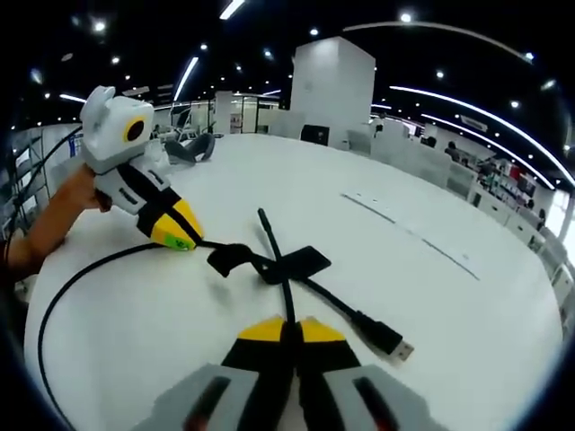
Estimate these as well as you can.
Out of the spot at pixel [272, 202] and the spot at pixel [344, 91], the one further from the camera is the spot at pixel [344, 91].
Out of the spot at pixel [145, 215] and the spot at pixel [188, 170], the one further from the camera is the spot at pixel [188, 170].
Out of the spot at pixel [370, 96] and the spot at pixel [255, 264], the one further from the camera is the spot at pixel [370, 96].
